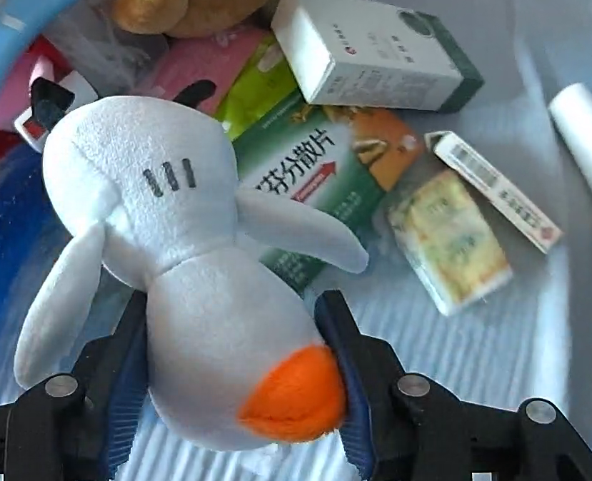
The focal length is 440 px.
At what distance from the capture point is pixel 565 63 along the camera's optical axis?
0.348 m

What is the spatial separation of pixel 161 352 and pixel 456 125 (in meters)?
0.261

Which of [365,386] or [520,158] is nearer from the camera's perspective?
[365,386]

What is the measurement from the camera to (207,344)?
0.096 m

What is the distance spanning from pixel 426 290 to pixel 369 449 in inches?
7.05

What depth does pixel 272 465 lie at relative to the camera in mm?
197

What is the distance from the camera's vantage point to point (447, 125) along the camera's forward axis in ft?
0.944

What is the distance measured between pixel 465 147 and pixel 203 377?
223mm

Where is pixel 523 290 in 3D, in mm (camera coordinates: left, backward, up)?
(-143, -250, -35)

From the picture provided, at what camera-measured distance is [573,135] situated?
0.274 metres

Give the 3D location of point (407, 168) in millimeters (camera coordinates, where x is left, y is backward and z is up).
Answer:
(-69, -262, 43)

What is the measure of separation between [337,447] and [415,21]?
0.272 m

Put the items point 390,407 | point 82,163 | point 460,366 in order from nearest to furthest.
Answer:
point 390,407 → point 82,163 → point 460,366

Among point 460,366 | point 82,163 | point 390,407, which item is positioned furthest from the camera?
point 460,366

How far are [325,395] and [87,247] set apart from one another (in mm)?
70

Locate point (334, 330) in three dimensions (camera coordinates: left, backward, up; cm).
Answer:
(-0.9, -10.3, -2.1)

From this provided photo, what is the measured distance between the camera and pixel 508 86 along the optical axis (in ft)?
1.031

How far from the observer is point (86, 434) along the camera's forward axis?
0.220 feet

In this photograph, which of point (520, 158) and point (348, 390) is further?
point (520, 158)

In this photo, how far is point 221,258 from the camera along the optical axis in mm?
110

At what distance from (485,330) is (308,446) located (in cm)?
11.9

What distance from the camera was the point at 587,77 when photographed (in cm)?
34.7

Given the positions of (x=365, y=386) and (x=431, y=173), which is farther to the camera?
(x=431, y=173)
